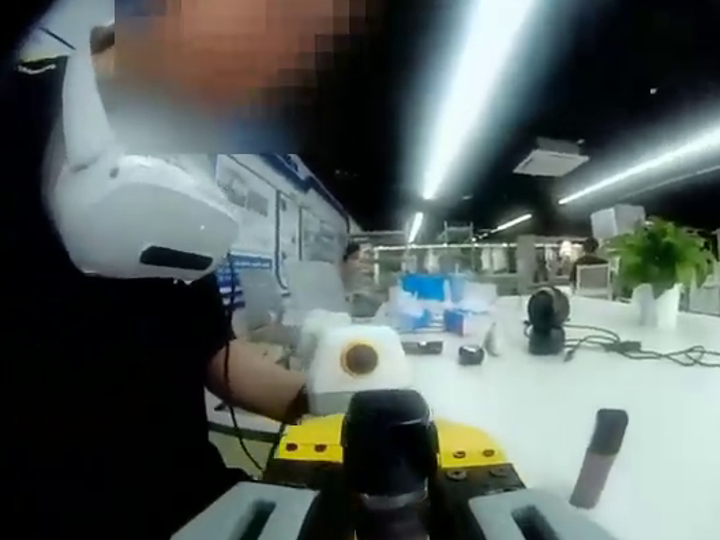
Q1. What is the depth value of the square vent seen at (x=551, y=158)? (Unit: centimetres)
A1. 280.8 centimetres

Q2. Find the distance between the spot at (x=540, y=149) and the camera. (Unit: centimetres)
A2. 267.0 centimetres

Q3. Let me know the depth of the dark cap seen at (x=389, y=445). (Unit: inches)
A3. 3.2 inches

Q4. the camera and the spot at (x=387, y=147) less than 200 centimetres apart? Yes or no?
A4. No

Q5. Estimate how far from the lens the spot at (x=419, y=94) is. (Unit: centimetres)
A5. 229.2 centimetres

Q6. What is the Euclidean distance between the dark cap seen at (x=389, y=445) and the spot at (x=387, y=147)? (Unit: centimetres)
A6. 371.1 centimetres

